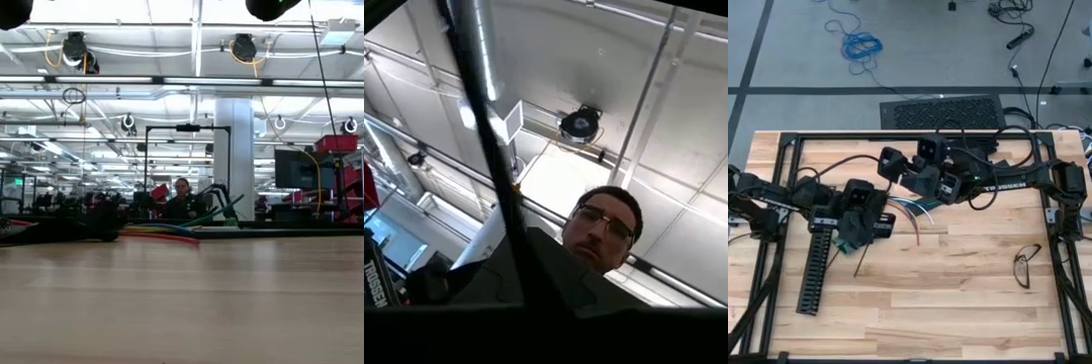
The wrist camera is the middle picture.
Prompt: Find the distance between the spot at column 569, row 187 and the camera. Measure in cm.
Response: 420 centimeters

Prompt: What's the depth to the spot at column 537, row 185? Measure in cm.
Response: 411 centimeters

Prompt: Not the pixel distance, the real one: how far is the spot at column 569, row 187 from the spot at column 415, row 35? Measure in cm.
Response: 249 centimeters

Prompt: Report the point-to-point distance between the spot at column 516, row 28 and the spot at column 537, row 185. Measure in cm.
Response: 186 centimeters

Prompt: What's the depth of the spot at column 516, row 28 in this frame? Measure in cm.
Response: 288 centimeters

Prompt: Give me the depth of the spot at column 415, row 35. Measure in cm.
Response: 328 centimeters

